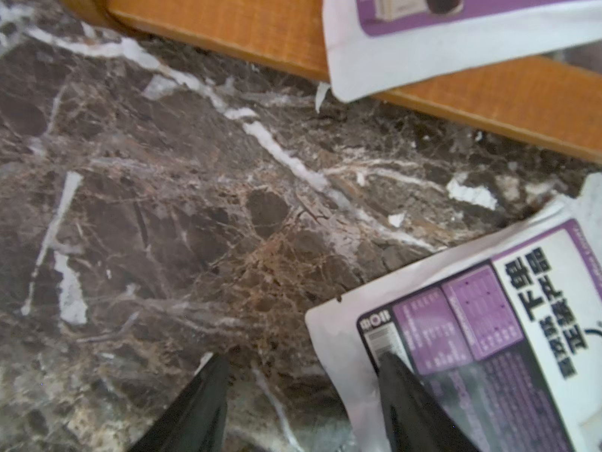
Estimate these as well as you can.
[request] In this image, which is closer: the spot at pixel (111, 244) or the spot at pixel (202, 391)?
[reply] the spot at pixel (202, 391)
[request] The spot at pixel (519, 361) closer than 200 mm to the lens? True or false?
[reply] true
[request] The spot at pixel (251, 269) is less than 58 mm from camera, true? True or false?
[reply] false
